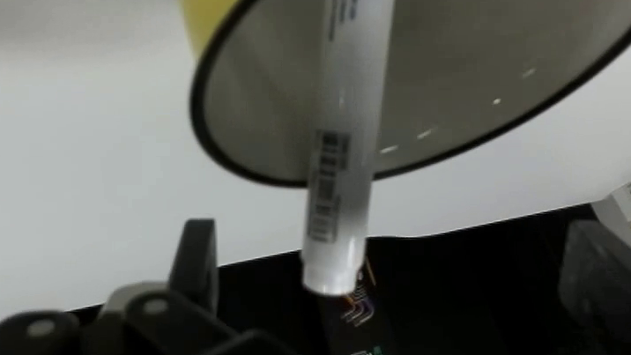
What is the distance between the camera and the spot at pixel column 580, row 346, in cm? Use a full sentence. The spot at pixel column 580, row 346 appears at a camera distance of 82.5 cm.
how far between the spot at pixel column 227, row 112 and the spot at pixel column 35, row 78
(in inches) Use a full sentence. The estimated distance from the spot at pixel column 35, row 78 to the spot at pixel column 227, row 112 is 4.8 in.
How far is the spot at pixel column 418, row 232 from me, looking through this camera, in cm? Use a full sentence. From the lens, the spot at pixel column 418, row 232 is about 53.1 cm away.
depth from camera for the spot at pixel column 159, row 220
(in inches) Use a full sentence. In camera coordinates, the spot at pixel column 159, row 220 has a depth of 14.0 in.
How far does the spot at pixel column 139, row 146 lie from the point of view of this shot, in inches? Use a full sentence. The spot at pixel column 139, row 146 lies at roughly 11.0 in from the camera.
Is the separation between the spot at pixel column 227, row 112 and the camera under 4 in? No.
